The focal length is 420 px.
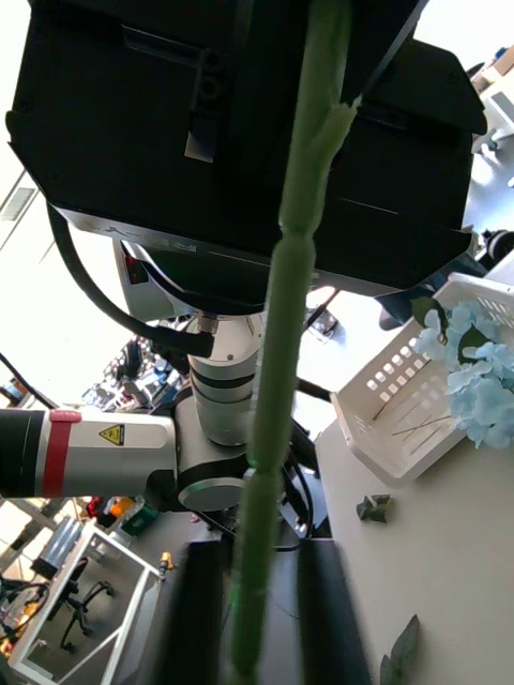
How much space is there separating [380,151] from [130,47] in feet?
0.220

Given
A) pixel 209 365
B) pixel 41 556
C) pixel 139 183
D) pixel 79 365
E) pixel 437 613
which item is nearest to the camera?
pixel 139 183

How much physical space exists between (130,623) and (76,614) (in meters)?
1.251

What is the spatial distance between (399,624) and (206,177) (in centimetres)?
63.8

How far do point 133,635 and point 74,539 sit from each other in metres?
0.789

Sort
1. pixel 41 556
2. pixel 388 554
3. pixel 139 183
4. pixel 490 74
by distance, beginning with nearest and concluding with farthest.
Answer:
pixel 139 183, pixel 388 554, pixel 490 74, pixel 41 556

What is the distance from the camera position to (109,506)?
4853mm

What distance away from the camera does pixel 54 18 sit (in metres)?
0.093

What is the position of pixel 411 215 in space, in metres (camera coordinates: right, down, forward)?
(0.043, -0.035, 0.113)

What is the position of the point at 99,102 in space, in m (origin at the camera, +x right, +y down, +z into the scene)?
(-0.036, -0.057, 0.098)

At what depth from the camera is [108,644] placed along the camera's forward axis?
2.784 metres

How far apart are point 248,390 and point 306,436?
0.878m

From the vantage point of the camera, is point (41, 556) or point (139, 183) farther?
point (41, 556)

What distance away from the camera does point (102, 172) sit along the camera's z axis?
0.100 m

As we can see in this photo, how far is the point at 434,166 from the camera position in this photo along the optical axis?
0.114 metres

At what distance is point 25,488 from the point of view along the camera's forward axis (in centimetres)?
39.9

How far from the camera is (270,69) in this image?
80 millimetres

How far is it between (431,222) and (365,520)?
72.5 centimetres

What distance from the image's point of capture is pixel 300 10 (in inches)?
2.80

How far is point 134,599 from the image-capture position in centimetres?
304.2

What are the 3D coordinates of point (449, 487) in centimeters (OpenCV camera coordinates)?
(30.2, 21.9, 63.8)

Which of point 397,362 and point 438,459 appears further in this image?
point 397,362

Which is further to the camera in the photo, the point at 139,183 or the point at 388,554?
the point at 388,554
